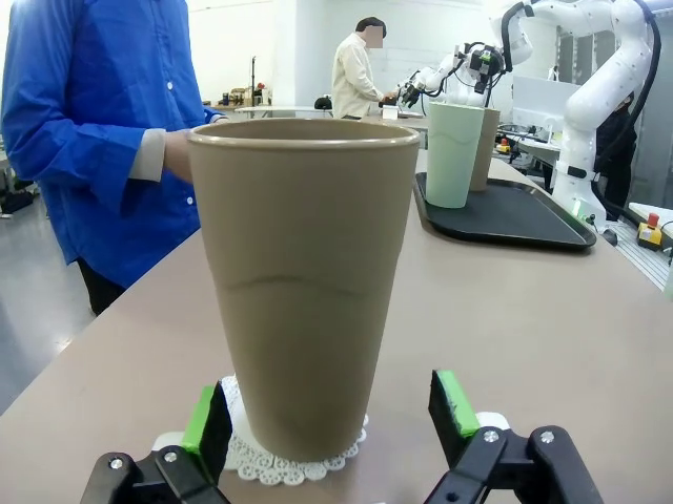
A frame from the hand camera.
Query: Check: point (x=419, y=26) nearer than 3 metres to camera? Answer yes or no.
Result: no
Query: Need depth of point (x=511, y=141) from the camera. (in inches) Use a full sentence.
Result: The estimated depth of point (x=511, y=141) from the camera is 93.0 inches.
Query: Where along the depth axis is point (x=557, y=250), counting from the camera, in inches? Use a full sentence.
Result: Point (x=557, y=250) lies at roughly 17.4 inches from the camera.
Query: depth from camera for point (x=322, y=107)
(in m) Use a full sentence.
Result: In this image, the depth of point (x=322, y=107) is roughly 3.327 metres.
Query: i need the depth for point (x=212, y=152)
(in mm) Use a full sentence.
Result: The estimated depth of point (x=212, y=152) from the camera is 105 millimetres.
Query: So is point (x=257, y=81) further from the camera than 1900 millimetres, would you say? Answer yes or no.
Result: yes
